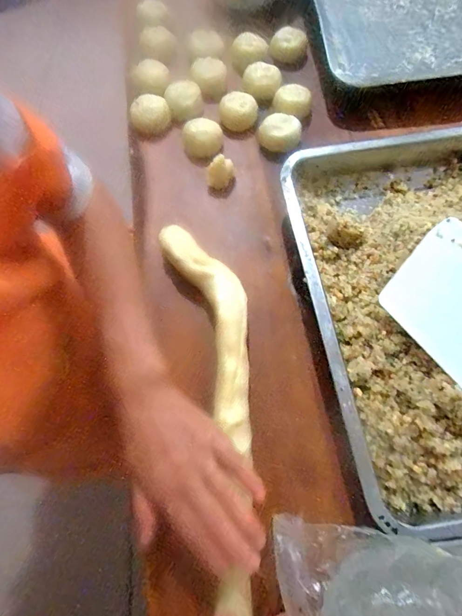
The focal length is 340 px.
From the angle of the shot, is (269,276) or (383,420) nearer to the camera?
(383,420)

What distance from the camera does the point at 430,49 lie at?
516mm

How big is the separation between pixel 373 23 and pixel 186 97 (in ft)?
1.187

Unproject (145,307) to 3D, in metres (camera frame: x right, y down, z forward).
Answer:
(-0.094, 0.000, 0.367)

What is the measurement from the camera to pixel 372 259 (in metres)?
0.348

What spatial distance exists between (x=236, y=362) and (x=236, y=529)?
134 mm

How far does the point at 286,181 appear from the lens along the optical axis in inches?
14.56

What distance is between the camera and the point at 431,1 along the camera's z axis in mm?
550

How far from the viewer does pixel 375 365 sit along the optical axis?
30.3 centimetres

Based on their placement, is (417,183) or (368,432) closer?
(368,432)

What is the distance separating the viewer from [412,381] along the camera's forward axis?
28.5 cm

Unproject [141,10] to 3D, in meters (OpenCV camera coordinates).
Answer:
(-0.149, -0.494, 0.558)

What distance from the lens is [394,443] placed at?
282 mm

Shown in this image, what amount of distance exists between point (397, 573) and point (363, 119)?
54.2cm

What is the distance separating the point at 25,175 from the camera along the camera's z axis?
23.9cm

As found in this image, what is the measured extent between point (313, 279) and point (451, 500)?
214mm

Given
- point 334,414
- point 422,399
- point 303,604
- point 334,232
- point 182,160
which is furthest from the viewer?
point 182,160

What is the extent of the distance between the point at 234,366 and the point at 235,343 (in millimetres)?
23

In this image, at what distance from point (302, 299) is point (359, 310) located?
0.210 feet

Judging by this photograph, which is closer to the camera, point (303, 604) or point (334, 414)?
point (303, 604)

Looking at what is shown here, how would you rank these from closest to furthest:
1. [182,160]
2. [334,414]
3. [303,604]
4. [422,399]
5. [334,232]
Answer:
[303,604] → [422,399] → [334,414] → [334,232] → [182,160]

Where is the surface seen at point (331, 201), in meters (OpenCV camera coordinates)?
(0.123, -0.129, 0.408)

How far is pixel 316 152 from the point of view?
383mm
